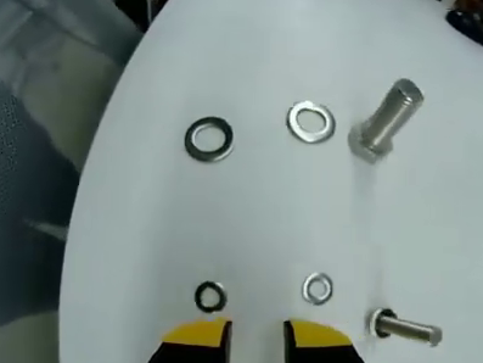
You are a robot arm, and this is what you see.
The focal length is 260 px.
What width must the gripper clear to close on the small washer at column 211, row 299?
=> roughly 1.9 cm
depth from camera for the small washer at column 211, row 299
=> roughly 14.2 cm
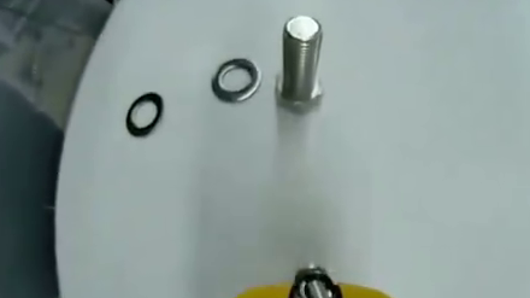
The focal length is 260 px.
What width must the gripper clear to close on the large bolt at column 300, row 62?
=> roughly 1.8 cm
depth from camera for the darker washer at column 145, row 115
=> roughly 15.6 cm
